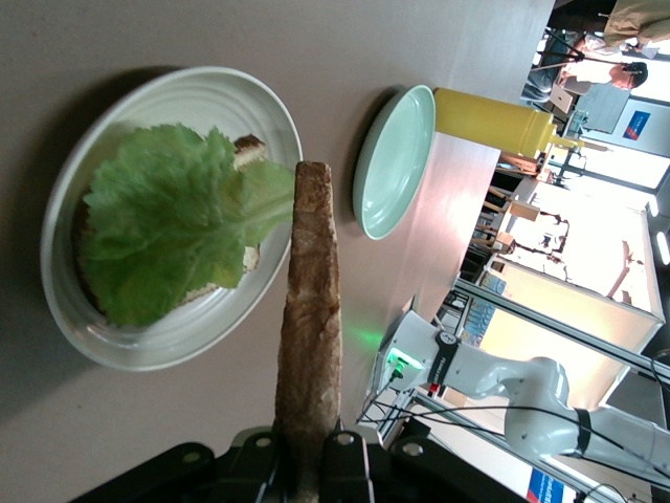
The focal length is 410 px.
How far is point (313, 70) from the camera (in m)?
0.334
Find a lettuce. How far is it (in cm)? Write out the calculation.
Position in the image: (175, 215)
Opposite edges: (101, 309), (233, 145)
Apparent span = sqrt((233 - 101)^2 + (309 - 145)^2) = 211 px
Real span: about 11.8 cm
Depth = focal length * real span / apparent span = 410 * 11.8 / 211 = 22.9 cm
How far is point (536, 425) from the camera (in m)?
0.771
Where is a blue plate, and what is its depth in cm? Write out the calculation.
Position in the image: (399, 140)
Opposite edges: (368, 235), (417, 86)
Apparent span = sqrt((417 - 368)^2 + (235 - 86)^2) = 157 px
Real span: about 18.7 cm
Depth = focal length * real span / apparent span = 410 * 18.7 / 157 = 48.8 cm
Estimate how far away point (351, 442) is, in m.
0.116
